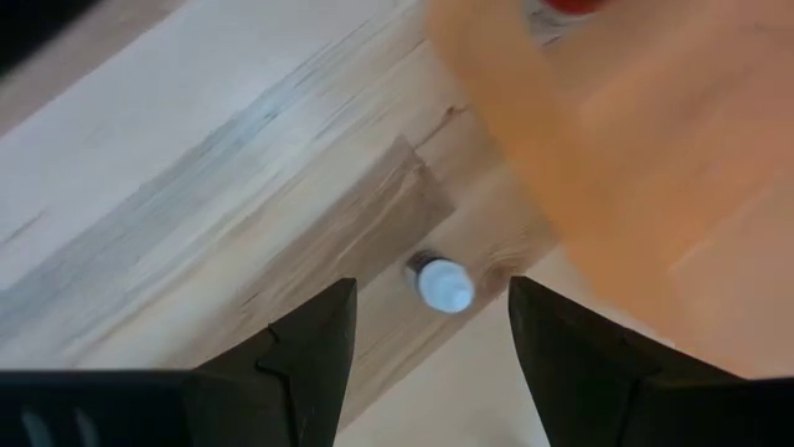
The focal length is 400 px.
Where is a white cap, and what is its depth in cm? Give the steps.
Position in the image: (444, 286)
Edges: (432, 262), (458, 310)
Size in the image = √((458 − 432)² + (310 − 262)²) = 55 px
True size ≈ 2.0 cm
Depth = focal length × true size ÷ size in the image = 400 × 2.0 ÷ 55 = 14.5 cm
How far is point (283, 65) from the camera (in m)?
0.162
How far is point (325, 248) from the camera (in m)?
0.170
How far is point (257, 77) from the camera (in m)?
0.161
